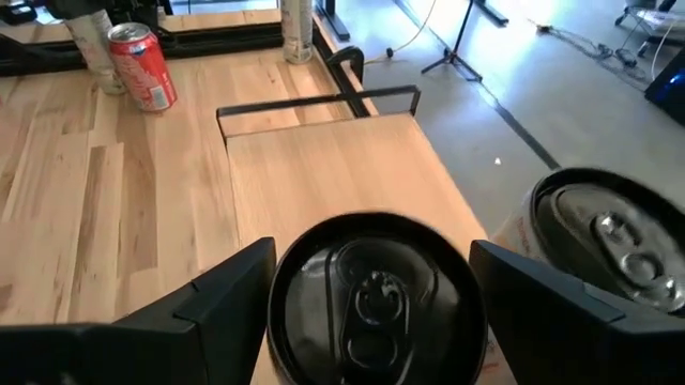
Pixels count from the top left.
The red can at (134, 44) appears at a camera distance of 48.1 centimetres.
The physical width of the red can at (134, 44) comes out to 6.5 centimetres.
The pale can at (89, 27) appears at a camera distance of 50.2 centimetres.
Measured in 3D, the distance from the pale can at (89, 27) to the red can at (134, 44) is 8.9 centimetres.
